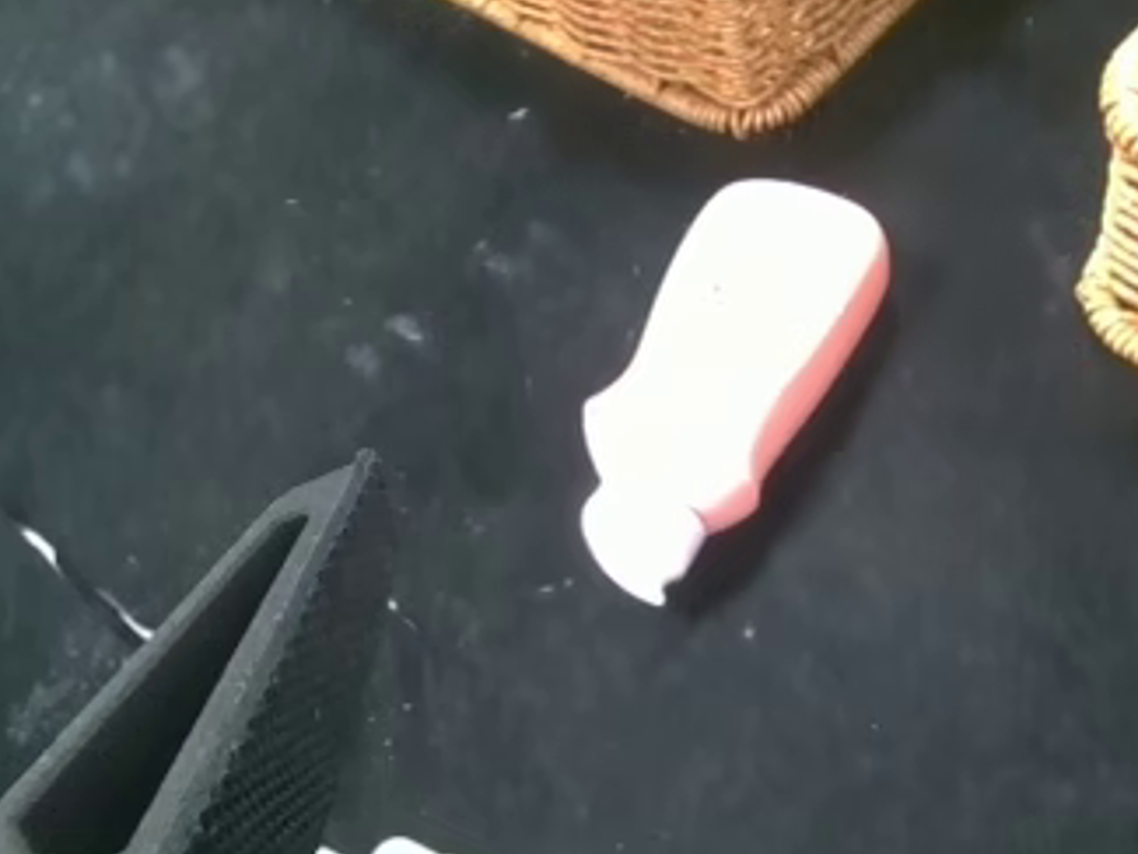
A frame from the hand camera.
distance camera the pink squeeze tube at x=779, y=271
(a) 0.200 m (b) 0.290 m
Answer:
(b) 0.290 m
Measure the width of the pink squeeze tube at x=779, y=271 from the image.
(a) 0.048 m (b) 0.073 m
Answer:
(a) 0.048 m
